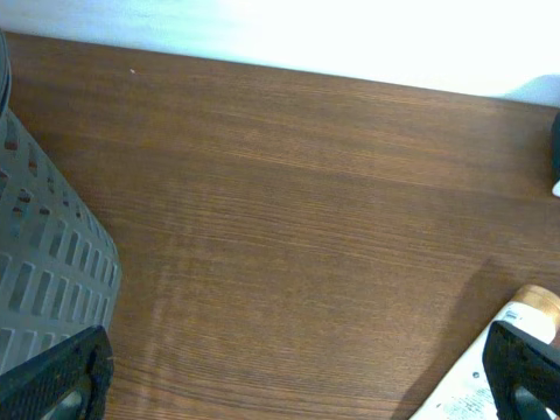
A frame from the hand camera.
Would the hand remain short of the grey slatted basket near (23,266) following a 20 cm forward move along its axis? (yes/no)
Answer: No.
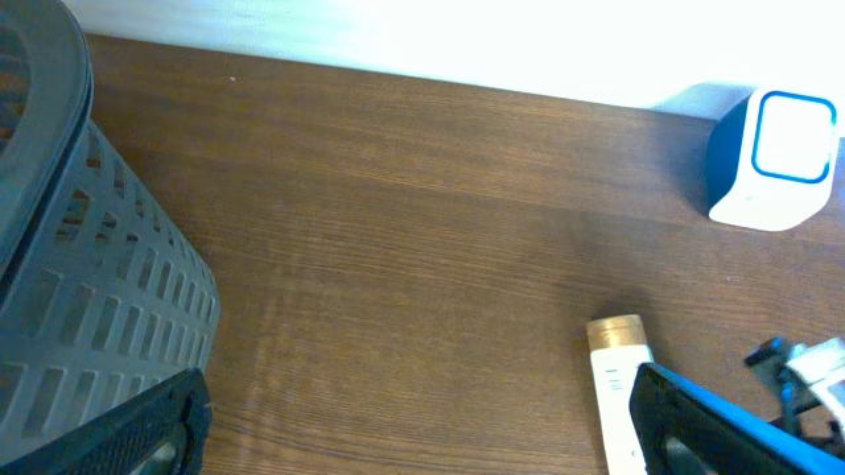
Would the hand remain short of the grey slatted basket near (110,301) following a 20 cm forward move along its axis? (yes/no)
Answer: No.
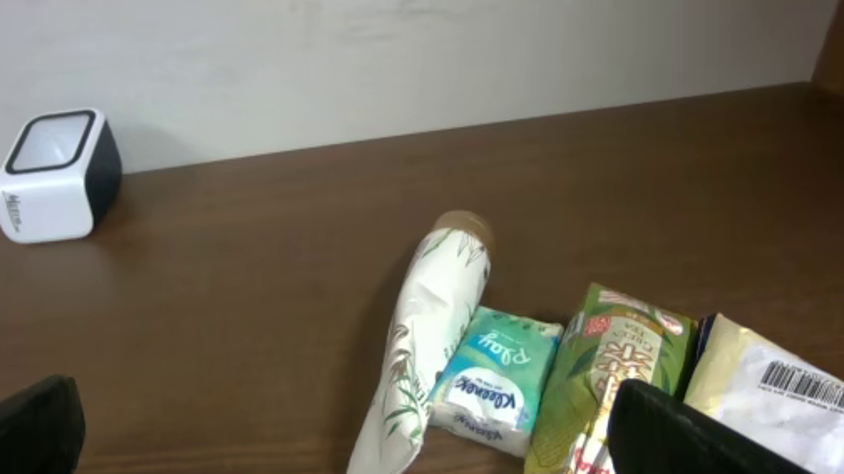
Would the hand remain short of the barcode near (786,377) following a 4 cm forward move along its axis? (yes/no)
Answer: Yes.
